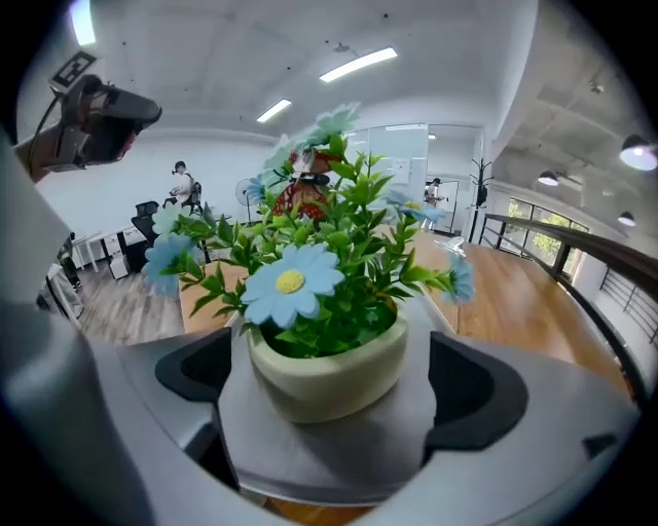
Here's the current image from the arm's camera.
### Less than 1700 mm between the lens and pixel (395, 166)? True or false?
false

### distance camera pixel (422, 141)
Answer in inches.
82.6 in

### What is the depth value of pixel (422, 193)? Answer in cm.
242.4 cm

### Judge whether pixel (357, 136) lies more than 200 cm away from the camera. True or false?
true

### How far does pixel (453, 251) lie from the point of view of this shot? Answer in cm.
49.2 cm

